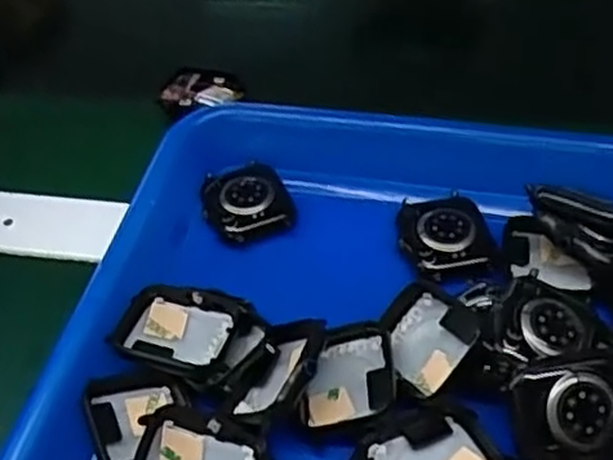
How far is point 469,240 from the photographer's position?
0.330m

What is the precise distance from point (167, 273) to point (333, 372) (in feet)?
0.266

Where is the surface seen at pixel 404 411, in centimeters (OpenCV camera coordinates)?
(3.4, 6.3, 27.7)

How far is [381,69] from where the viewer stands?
122.6 centimetres

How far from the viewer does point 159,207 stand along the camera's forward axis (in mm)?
336

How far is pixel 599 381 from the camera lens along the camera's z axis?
10.27 inches

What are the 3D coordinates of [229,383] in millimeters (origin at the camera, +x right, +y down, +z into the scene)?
(-28, 55, 283)

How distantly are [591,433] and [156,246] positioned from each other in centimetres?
18.0

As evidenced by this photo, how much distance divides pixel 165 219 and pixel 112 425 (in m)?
0.096

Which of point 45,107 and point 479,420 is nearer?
point 479,420

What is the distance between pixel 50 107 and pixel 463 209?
1021mm

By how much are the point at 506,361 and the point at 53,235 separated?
0.251 m

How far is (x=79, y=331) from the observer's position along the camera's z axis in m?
0.289

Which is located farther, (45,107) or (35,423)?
(45,107)

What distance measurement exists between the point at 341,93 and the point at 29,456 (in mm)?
1042

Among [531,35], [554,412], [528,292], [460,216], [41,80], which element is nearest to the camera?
[554,412]

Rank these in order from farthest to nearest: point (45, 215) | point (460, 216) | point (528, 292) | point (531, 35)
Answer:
point (531, 35) → point (45, 215) → point (460, 216) → point (528, 292)

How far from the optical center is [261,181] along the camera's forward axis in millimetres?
353

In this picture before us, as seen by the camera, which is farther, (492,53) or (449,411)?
(492,53)

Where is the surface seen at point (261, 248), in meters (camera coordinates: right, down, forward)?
(-0.020, 0.008, 0.345)

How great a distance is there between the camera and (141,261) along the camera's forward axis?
12.52 inches

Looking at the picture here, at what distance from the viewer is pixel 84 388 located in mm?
276

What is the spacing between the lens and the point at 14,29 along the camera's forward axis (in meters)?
1.292
